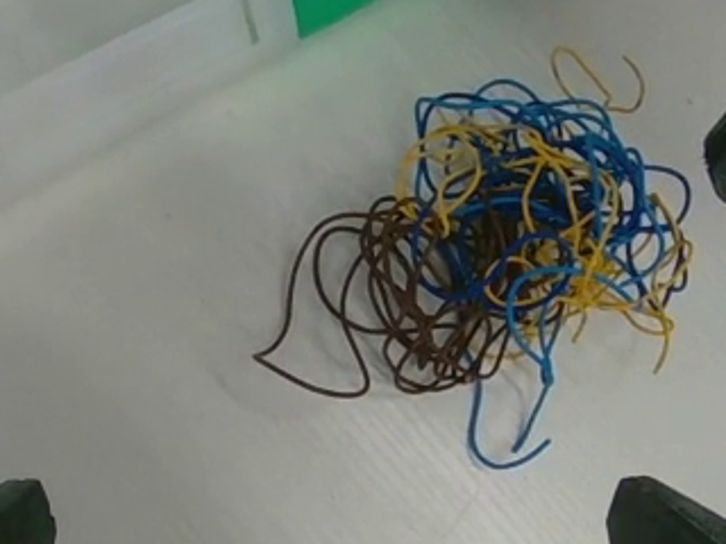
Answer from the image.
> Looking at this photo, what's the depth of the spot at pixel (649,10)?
Depth: 0.410 m.
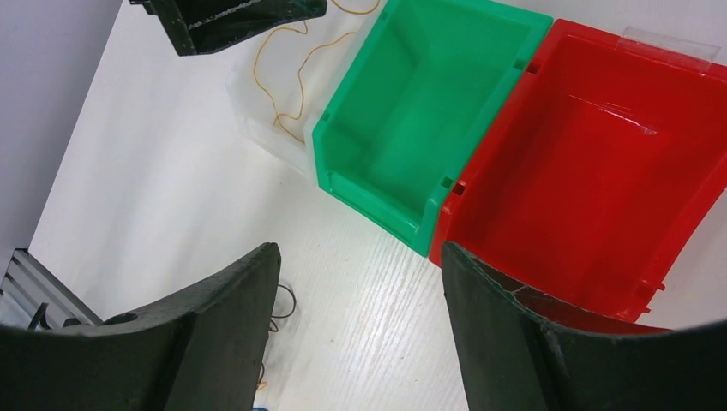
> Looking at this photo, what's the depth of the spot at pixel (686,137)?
Depth: 0.239 m.
